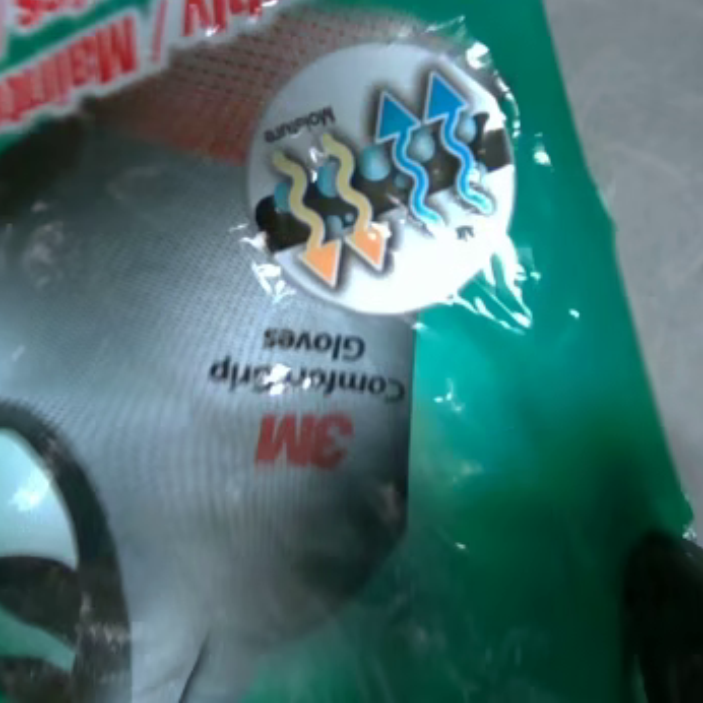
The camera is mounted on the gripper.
- In this wrist-cam shot, is the green packet on the left or the right side of the fingers?
[A] right [B] left
- B
- fingertips to the green packet, forward component along the tool axis only, in mm? A rough figure will do.
- 14 millimeters
- how about the green packet, up or down from the tool axis in the gripper cam?
[A] up [B] down
- A
